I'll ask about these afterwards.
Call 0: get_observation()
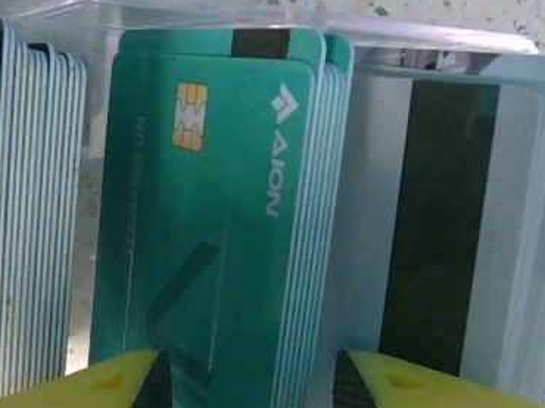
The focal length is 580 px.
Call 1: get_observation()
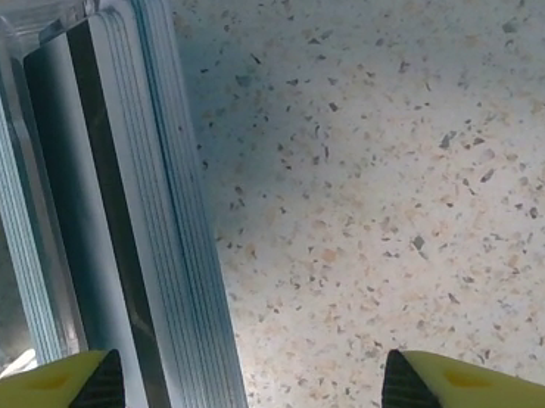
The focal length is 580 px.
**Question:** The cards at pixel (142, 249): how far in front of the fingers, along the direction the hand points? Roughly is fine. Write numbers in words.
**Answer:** Two centimetres

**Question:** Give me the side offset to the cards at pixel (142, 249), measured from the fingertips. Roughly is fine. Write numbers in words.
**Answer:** Two centimetres left

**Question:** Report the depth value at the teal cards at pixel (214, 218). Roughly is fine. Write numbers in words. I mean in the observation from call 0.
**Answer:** Nine centimetres

